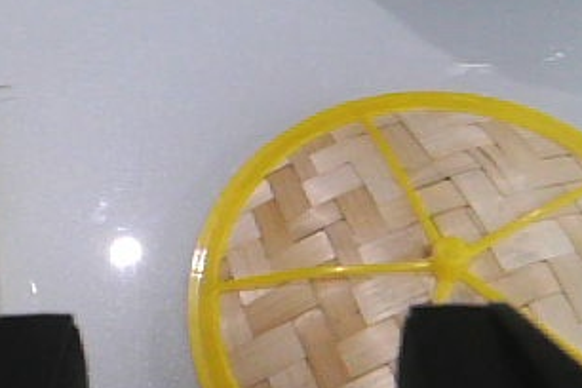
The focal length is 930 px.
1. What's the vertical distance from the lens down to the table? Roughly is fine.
38 centimeters
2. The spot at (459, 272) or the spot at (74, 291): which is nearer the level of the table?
the spot at (74, 291)
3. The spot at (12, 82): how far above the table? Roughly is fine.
0 centimeters
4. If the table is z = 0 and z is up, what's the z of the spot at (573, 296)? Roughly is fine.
3 centimeters
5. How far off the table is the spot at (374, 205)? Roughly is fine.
3 centimeters
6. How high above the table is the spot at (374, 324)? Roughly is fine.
4 centimeters
